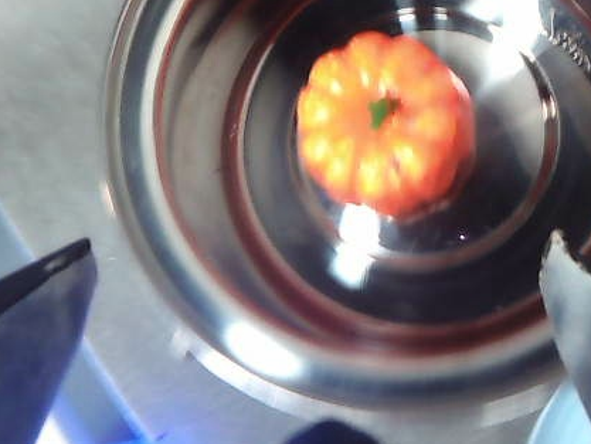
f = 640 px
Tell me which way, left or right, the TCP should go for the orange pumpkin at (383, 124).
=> Right, that's it.
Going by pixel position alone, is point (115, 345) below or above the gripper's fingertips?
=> In the 2D image, point (115, 345) is below the gripper's fingertips.
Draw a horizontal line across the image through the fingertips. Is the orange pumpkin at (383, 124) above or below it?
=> The orange pumpkin at (383, 124) appears above the fingertips in the image.
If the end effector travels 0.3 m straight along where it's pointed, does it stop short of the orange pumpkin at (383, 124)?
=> no
